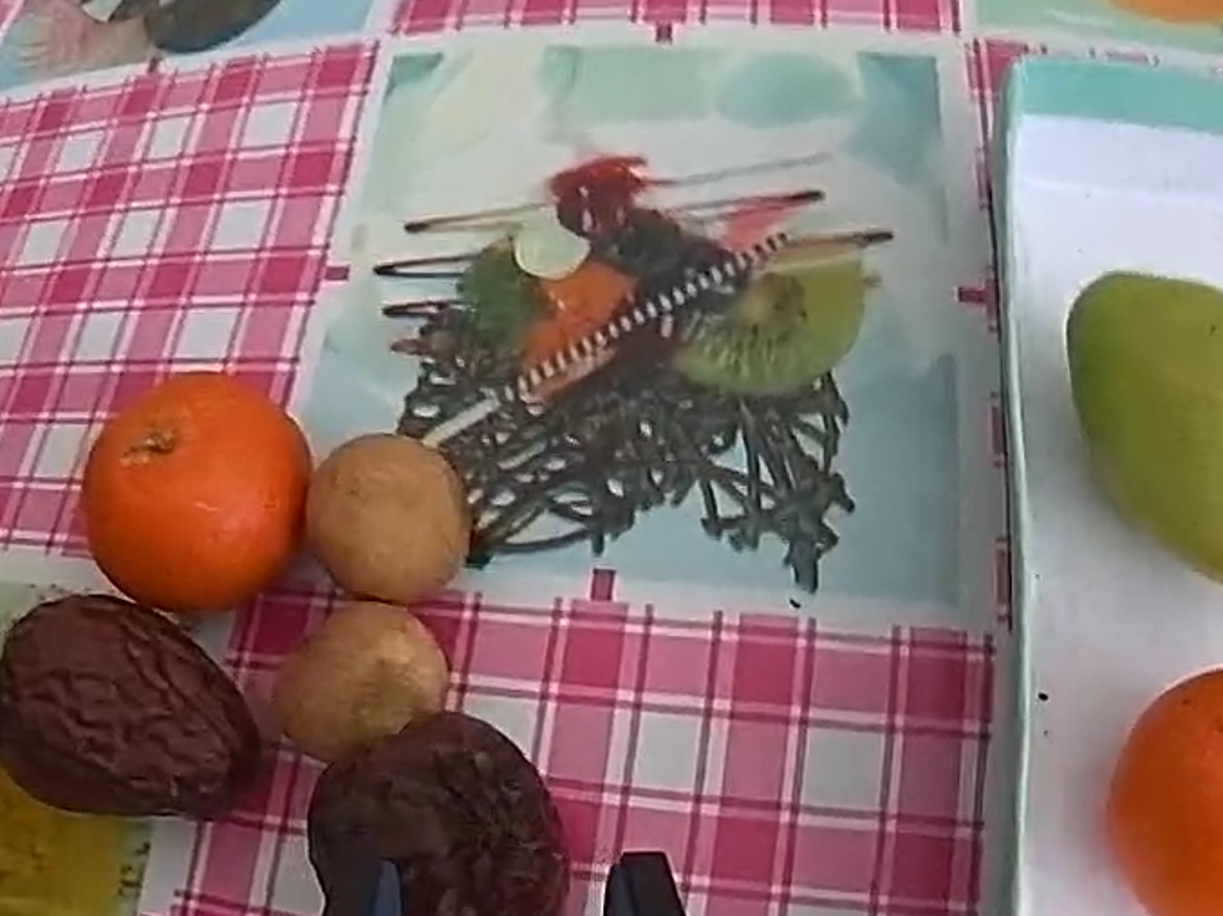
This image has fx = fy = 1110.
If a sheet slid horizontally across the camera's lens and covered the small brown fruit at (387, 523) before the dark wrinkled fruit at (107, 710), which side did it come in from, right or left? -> Right.
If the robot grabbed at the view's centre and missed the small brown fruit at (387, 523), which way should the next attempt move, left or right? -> Left.
